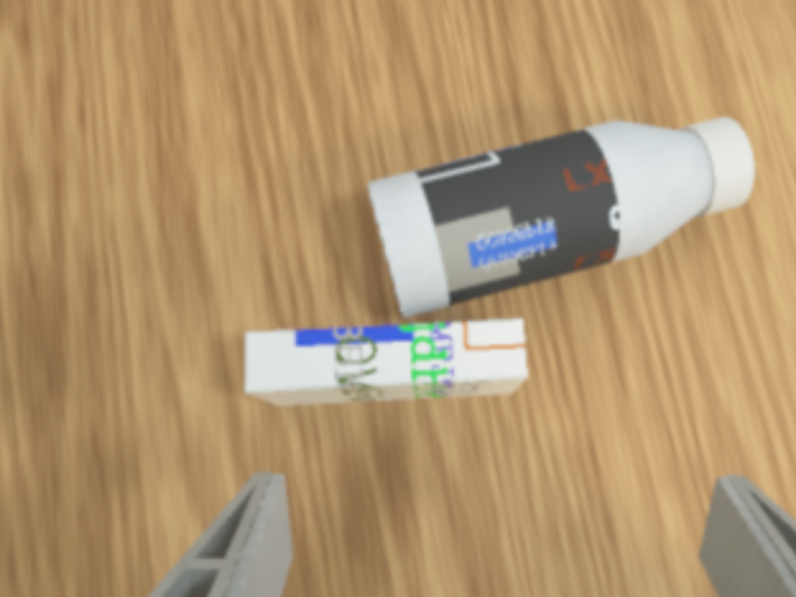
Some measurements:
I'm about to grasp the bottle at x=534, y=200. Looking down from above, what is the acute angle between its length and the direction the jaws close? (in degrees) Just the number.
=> 16
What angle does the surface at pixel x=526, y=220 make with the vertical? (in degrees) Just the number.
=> 67
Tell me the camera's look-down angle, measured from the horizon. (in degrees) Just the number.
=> 75
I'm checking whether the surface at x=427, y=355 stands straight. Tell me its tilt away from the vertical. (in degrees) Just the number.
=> 90
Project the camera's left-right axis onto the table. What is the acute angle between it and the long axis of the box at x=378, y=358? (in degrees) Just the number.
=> 2
